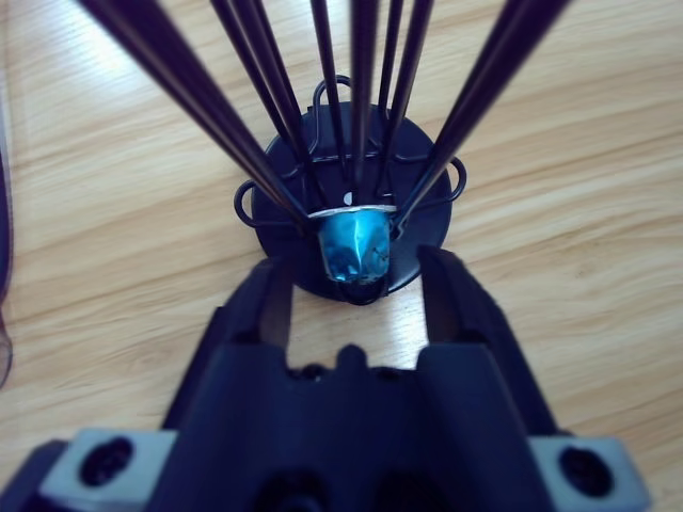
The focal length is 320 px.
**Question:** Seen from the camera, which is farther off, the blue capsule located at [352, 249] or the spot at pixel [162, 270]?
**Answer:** spot at pixel [162, 270]

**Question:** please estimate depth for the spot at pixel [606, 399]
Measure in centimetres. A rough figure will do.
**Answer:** 17

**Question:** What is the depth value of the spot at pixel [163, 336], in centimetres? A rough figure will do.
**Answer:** 18

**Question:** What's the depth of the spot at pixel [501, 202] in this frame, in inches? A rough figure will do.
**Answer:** 7

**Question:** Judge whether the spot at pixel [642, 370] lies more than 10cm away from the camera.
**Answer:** Yes

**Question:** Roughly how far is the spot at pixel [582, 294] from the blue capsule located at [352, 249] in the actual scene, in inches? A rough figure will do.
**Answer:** 5

